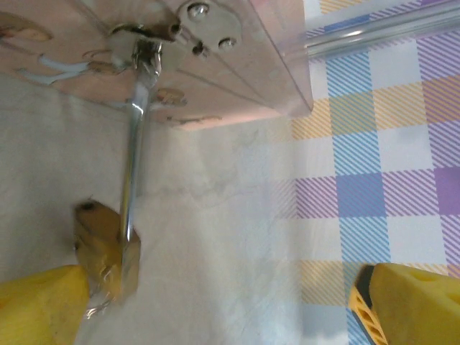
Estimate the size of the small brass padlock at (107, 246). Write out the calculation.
True size ≈ 3.1 cm
Edge pixels: (107, 207), (107, 293)
Size in pixels = 293 − 207 = 86 px
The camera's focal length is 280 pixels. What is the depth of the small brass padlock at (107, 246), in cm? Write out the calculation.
Depth = focal length × true size / size in pixels = 280 × 3.1 / 86 = 10.1 cm
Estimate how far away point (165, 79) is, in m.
0.101
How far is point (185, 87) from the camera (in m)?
0.111
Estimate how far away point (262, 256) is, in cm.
33.6
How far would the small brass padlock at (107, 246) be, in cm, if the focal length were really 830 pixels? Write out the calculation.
Depth = focal length × true size / size in pixels = 830 × 3.1 / 86 = 29.9 cm
